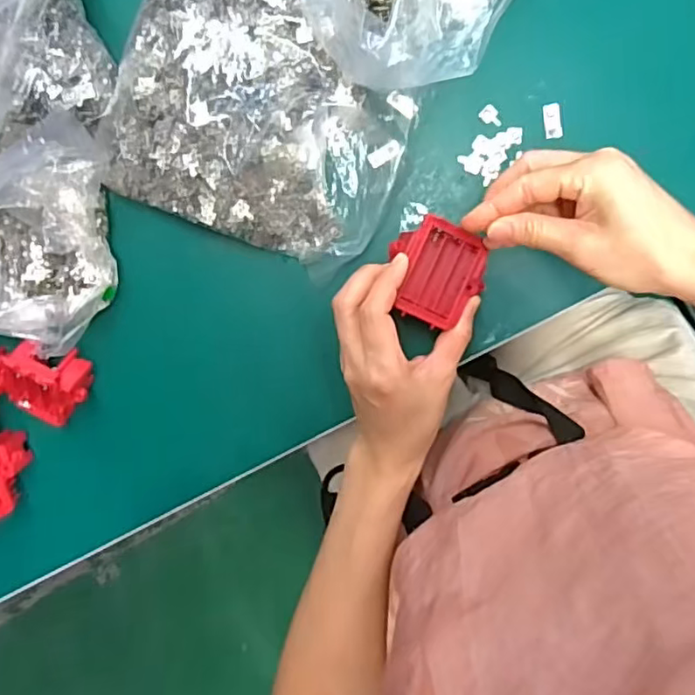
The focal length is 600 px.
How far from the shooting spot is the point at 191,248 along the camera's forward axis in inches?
17.83

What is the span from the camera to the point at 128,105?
0.388 m

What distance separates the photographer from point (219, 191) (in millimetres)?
406

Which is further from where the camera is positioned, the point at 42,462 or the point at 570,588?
the point at 42,462

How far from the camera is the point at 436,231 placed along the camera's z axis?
1.276ft

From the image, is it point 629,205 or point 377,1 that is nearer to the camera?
point 629,205

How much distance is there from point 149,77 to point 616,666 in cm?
40.1

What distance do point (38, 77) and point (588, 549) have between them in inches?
16.59

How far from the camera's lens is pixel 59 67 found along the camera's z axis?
14.68 inches

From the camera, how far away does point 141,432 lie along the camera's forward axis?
1.593 feet

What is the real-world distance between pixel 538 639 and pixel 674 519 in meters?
0.077

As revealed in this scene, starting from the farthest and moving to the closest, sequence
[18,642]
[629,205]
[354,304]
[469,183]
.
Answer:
[18,642]
[469,183]
[354,304]
[629,205]

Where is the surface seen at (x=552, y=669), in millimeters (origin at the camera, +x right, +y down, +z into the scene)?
(77, 120, 255)

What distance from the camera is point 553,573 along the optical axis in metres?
0.293

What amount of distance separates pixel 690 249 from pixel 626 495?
128 mm

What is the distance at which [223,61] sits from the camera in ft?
1.238

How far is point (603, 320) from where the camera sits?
53.5 cm

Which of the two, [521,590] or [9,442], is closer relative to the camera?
[521,590]

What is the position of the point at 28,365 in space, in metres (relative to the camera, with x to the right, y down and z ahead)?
(-0.230, 0.011, 0.418)

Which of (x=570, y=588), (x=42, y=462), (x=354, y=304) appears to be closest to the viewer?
(x=570, y=588)

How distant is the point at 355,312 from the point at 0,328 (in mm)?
267

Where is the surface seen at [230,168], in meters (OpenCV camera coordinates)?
(-0.083, -0.128, 0.402)

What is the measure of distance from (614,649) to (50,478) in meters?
0.416
